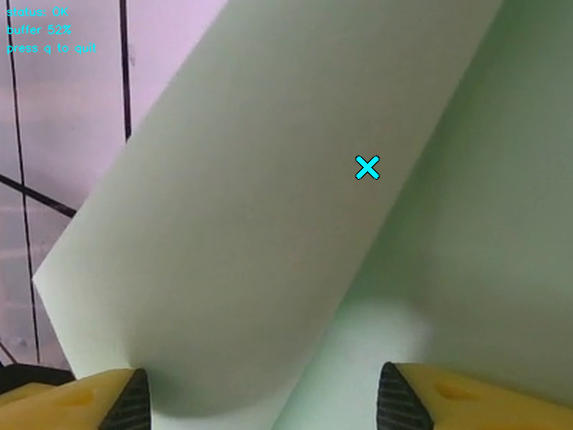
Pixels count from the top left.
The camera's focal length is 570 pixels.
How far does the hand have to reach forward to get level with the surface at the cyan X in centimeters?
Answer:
1.2 centimetres.
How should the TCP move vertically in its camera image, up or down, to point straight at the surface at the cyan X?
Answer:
Up.
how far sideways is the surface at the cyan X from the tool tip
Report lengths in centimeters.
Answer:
Right by 1.6 centimetres.
